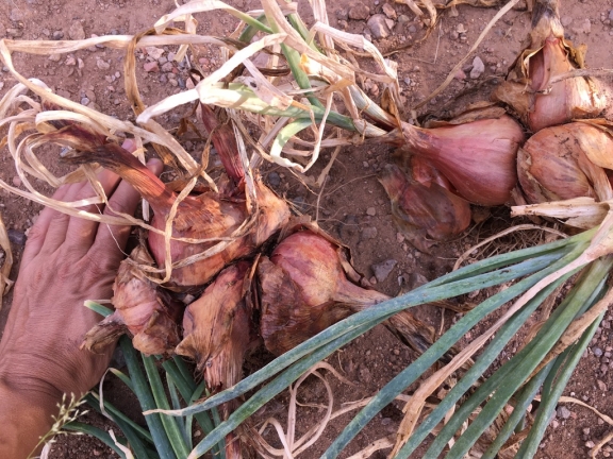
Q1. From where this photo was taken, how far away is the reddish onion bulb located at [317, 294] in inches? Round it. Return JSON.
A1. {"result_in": 21}

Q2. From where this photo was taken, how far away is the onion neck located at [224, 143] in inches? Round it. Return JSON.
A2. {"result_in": 21}

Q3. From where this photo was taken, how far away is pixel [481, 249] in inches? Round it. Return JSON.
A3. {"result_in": 27}

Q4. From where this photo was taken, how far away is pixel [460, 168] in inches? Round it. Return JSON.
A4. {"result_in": 23}

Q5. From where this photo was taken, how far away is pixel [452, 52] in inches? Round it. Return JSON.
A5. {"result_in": 28}

